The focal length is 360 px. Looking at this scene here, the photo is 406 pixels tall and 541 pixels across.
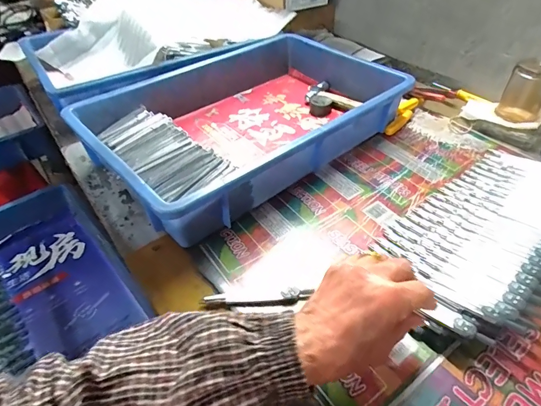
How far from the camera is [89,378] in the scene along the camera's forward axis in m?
0.234

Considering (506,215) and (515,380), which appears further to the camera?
(506,215)

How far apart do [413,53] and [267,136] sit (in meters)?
0.372

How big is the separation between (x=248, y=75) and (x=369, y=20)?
0.961 ft

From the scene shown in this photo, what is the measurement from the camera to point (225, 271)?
1.290 ft

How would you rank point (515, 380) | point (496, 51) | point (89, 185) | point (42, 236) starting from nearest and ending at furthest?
point (515, 380) < point (89, 185) < point (496, 51) < point (42, 236)

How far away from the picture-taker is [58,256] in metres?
0.637

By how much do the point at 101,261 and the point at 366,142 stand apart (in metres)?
0.469

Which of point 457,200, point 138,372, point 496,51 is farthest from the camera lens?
point 496,51

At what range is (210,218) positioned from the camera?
406 mm

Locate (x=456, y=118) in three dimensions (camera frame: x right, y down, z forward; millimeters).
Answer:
(314, -142, 597)

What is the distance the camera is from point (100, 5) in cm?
72.4

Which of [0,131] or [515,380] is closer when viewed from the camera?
[515,380]

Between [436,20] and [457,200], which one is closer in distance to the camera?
[457,200]

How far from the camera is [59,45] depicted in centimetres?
74.4

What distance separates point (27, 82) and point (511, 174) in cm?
85.6

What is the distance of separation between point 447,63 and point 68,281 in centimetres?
75.0

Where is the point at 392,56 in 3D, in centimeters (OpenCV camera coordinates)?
(26.1, -31.2, 76.1)

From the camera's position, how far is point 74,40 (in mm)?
746

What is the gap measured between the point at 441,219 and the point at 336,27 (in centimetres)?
58.7

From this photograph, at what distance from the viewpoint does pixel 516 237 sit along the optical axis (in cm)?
37.0

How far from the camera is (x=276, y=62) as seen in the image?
75.5 centimetres

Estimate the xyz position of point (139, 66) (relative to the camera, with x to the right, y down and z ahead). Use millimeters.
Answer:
(-211, -222, 602)
